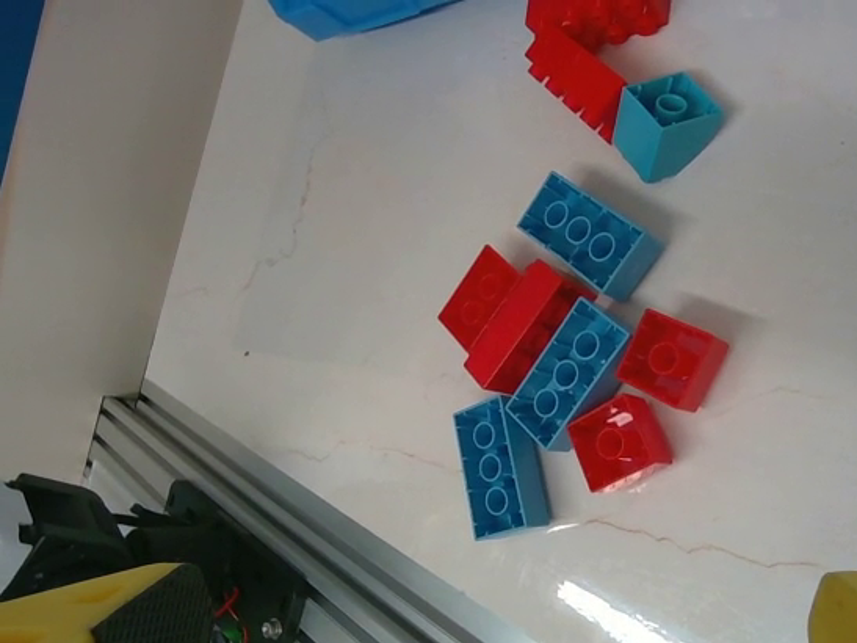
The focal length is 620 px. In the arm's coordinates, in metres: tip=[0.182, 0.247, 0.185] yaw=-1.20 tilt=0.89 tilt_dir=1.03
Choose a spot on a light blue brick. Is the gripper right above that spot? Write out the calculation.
Light blue brick: at (572, 377)
Where the gripper would land: (788, 540)
Gap right in the picture ≈ -0.081 m
Gap up in the picture ≈ 0.069 m
Picture right, in the arm's axes = (cos(yaw), sin(yaw)) = (cos(-1.20), sin(-1.20)) = (0.362, -0.932)
Picture up, in the arm's axes = (-sin(yaw), cos(yaw)) = (0.932, 0.362)
Move = gap right × picture right + gap up × picture up = -0.081 × (0.362, -0.932) + 0.069 × (0.932, 0.362) = (0.035, 0.100) m
Goal = tip + move = (0.182, 0.247) + (0.035, 0.100) = (0.217, 0.347) m
Distance to move = √(0.035² + 0.100²) = 0.106 m
Lined up (within 0.02 m)? 0.106 ≥ 0.02, so no
